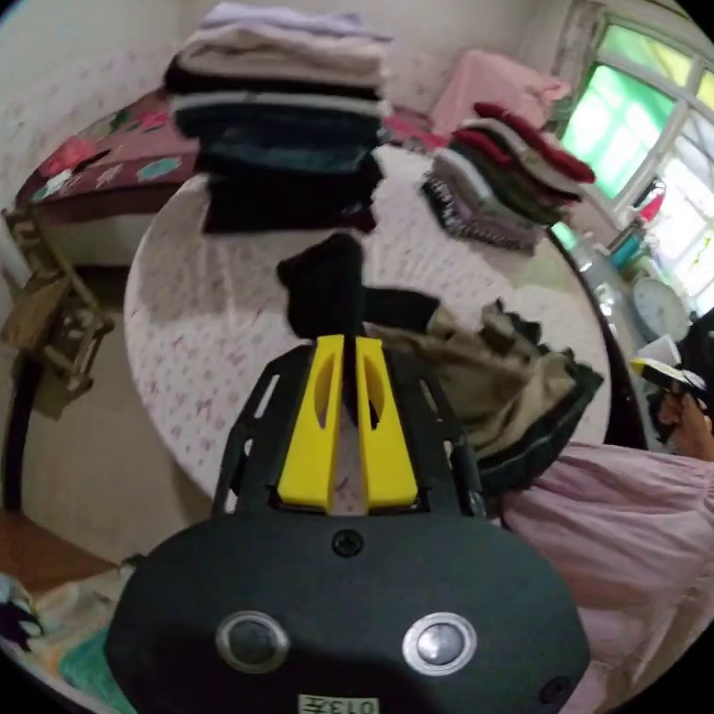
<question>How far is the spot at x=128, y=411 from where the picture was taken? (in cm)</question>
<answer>100.1</answer>
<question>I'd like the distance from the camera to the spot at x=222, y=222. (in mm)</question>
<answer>474</answer>
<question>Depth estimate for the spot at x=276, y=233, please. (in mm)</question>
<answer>529</answer>
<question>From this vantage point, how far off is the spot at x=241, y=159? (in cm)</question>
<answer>37.0</answer>
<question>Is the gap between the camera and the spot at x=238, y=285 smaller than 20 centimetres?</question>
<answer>no</answer>
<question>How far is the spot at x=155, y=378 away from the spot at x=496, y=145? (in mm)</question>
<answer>922</answer>
